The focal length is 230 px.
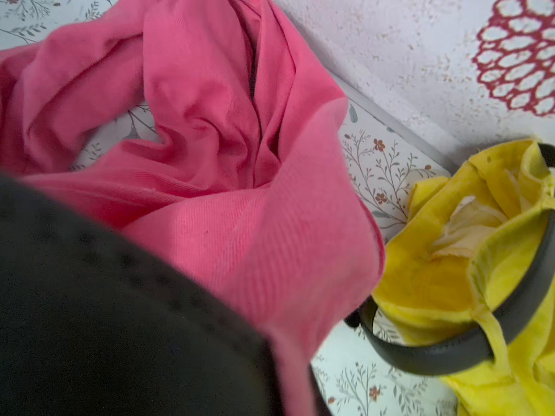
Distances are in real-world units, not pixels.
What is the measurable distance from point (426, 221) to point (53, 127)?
42.2 cm

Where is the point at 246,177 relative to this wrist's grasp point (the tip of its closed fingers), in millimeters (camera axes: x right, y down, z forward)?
(-35, -81, 165)

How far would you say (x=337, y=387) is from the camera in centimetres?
26.4

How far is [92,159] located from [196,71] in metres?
0.154

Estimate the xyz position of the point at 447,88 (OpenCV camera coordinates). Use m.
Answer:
(0.230, -0.152, 0.314)

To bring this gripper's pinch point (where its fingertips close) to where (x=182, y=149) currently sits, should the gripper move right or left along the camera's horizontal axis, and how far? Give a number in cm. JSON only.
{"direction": "left", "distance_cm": 10.1}

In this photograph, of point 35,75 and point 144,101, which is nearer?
point 35,75

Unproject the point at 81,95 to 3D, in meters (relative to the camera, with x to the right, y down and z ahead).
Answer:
(-0.204, -0.110, 0.239)

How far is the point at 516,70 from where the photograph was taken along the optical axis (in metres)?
0.262

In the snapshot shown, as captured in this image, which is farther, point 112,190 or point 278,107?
point 278,107

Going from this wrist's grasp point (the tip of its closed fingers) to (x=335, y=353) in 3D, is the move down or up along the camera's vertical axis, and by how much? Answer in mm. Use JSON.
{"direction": "down", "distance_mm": 107}

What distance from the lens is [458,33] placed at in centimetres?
26.4

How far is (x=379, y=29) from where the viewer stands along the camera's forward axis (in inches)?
11.95

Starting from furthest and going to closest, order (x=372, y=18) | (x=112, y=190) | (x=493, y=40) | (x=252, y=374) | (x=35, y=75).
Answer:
(x=372, y=18) → (x=493, y=40) → (x=35, y=75) → (x=112, y=190) → (x=252, y=374)

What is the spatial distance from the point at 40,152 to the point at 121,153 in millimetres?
79

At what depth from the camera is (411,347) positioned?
19.5 cm

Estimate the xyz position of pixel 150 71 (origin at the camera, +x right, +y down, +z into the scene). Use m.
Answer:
(-0.130, -0.131, 0.235)

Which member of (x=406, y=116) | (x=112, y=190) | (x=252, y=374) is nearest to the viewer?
(x=252, y=374)

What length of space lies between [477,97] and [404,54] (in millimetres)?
107

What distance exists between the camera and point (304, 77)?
247 mm

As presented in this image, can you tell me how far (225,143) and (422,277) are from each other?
26.7 cm

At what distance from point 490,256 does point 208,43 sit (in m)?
0.329

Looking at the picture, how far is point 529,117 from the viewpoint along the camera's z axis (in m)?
0.290

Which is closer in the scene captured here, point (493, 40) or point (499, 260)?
point (499, 260)

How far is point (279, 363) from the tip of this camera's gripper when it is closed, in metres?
0.029

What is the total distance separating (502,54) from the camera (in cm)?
25.8

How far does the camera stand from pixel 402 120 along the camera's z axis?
371 millimetres
